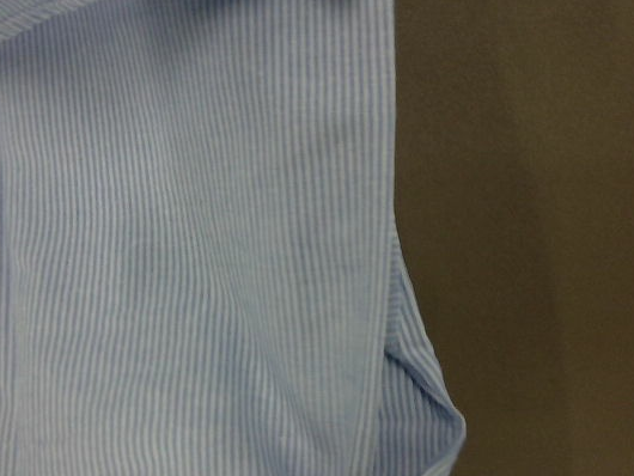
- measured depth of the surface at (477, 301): 0.19m
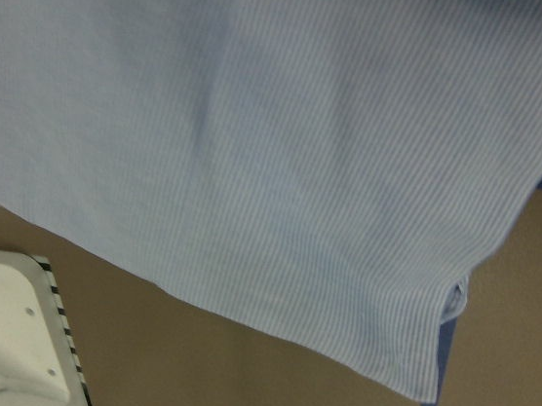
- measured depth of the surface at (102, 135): 0.22m
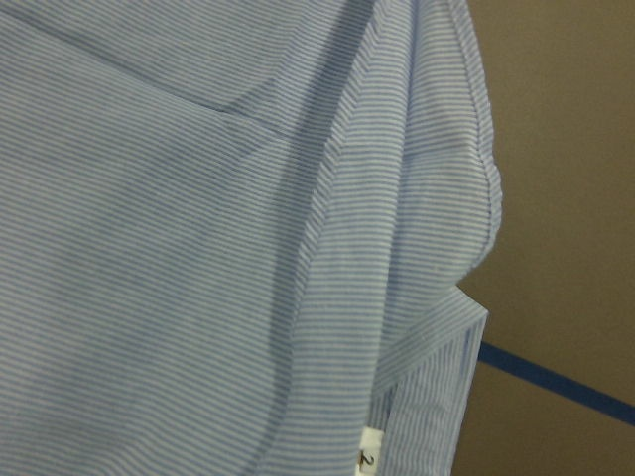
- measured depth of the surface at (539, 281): 0.25m
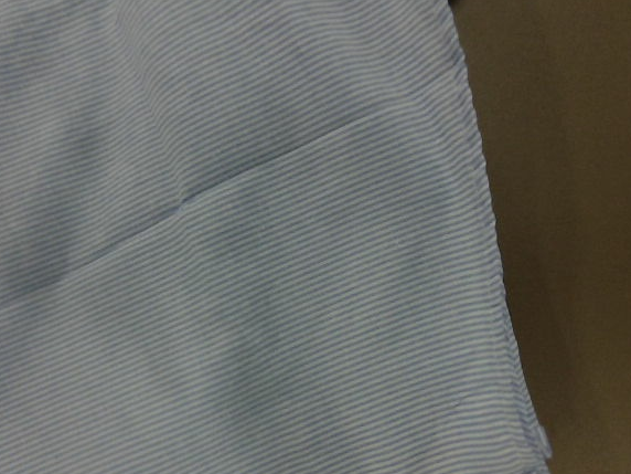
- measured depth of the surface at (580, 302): 0.20m
